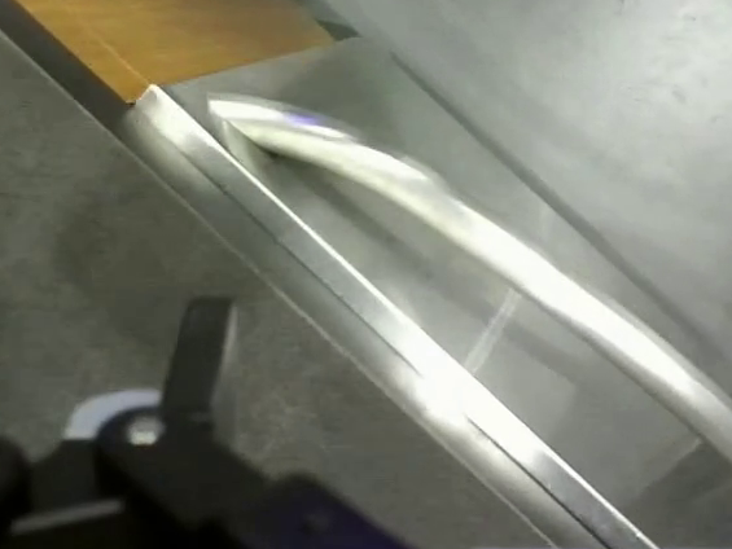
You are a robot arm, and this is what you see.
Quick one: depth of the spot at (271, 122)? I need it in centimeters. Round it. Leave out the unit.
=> 44
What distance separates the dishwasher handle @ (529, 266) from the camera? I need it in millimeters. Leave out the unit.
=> 431
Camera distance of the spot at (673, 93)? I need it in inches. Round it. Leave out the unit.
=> 48
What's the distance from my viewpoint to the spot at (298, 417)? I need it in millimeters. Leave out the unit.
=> 387
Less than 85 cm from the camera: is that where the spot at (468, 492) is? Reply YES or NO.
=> YES
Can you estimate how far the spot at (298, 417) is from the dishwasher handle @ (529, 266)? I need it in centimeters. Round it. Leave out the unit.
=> 13
